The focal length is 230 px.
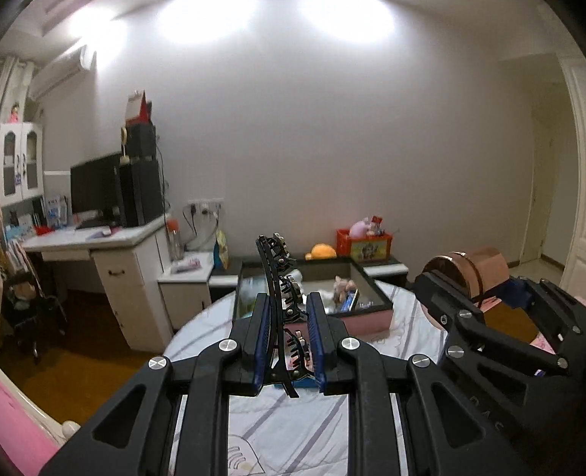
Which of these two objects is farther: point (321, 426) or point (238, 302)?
point (238, 302)

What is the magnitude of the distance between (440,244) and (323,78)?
156.8cm

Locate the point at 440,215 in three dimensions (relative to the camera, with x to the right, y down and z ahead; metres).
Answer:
(1.200, -0.182, 1.615)

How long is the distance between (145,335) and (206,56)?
1754 millimetres

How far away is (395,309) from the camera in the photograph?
0.437 metres

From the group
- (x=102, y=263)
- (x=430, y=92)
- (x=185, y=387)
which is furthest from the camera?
(x=430, y=92)

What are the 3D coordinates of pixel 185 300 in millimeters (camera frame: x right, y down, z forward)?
(-588, 342, 1157)

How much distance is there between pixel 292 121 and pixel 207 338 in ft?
4.260

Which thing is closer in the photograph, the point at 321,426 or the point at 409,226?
the point at 321,426

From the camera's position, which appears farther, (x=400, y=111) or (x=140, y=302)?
(x=400, y=111)

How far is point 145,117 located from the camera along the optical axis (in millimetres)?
997

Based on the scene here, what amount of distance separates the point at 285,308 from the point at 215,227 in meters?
1.403

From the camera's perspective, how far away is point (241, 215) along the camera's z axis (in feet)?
4.729

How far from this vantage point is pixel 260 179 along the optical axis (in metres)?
1.389

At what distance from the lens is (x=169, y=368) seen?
60mm

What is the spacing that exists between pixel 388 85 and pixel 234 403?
1813mm

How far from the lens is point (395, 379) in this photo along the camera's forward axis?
61 mm

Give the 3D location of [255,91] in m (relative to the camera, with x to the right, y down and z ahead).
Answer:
(-0.226, -0.896, 1.219)

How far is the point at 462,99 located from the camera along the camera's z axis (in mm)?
1336

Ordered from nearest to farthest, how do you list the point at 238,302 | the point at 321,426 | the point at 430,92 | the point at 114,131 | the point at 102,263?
the point at 321,426 < the point at 238,302 < the point at 102,263 < the point at 114,131 < the point at 430,92

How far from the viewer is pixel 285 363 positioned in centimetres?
9.4

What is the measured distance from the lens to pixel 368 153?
141.4 cm

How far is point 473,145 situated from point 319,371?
2.271 meters
